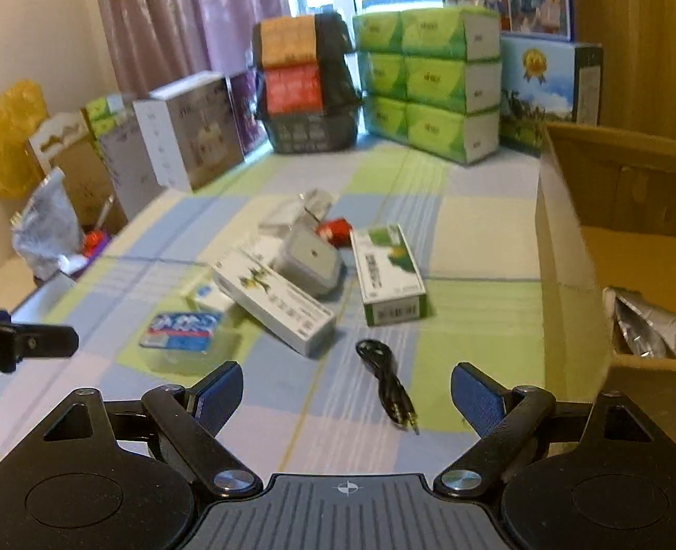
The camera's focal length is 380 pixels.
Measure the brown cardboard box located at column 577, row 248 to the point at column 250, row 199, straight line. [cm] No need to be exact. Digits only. 49
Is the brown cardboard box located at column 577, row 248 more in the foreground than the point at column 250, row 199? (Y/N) Y.
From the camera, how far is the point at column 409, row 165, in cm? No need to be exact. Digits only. 60
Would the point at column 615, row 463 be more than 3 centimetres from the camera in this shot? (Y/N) Y.
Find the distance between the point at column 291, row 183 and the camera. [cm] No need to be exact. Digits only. 61
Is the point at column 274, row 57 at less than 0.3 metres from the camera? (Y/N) N.
